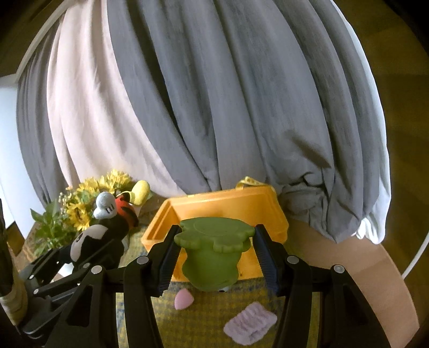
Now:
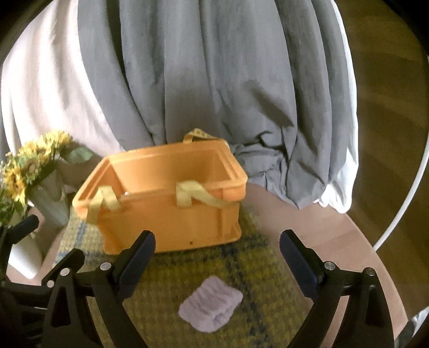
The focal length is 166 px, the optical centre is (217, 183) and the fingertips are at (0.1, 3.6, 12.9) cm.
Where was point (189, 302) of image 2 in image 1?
[233, 321]
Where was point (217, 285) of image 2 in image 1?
[257, 309]
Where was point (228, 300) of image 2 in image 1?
[264, 321]
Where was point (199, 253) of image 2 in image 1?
[247, 283]
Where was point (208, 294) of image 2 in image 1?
[249, 315]
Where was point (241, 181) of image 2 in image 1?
[283, 226]
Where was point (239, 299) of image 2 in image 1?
[274, 321]
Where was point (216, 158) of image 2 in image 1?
[264, 202]
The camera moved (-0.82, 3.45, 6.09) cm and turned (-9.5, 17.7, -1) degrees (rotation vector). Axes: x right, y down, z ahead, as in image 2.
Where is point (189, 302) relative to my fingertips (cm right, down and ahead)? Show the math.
Same point in image 1: (233, 321)
Lens distortion: too large to triangulate
Estimated depth ≈ 18.6 cm
Right of the camera ≈ -3.9 cm
Down from the camera ≈ 16.6 cm
Offset = (right, down, depth) − fingertips = (-3.9, 16.6, 18.6) − (0.1, 3.6, 12.9) = (-4.0, 13.0, 5.7) cm
Between the fingers? no
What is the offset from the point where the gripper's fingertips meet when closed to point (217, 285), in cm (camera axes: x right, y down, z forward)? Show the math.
Same point in image 1: (257, 309)
Lens distortion: too large to triangulate
Estimated depth ≈ 20.0 cm
Right of the camera ≈ 0.0 cm
Down from the camera ≈ 14.1 cm
Offset = (right, down, depth) − fingertips = (0.0, 14.1, 20.0) − (0.1, 3.6, 12.9) = (-0.1, 10.5, 7.1) cm
Between the fingers? no
